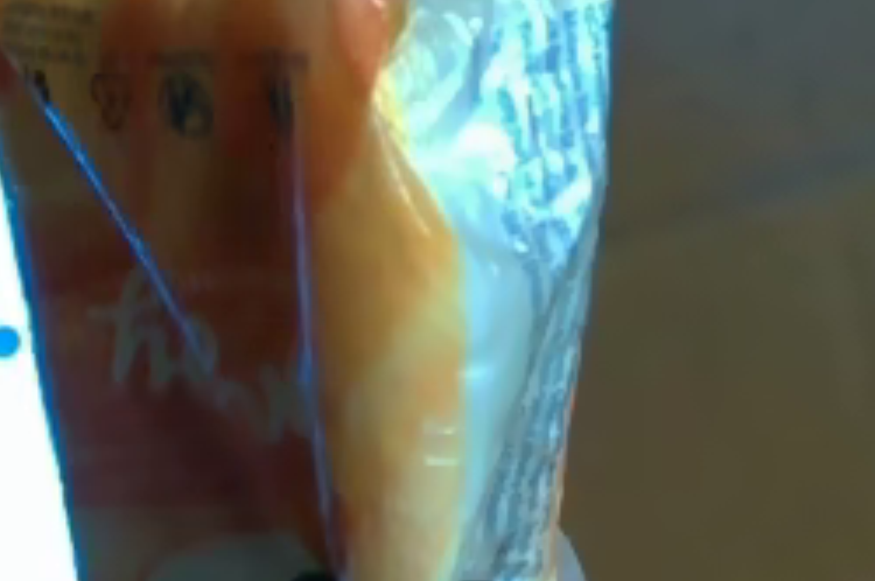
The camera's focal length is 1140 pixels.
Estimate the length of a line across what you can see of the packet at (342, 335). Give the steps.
Physical size: about 4.4 cm
Opposite edges: (34, 322), (576, 346)
Size in the image = sqrt((576 - 34)^2 + (346 - 322)^2) = 543 px
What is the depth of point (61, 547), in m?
0.137
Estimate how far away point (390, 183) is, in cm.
7.1
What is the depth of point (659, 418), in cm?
24.0
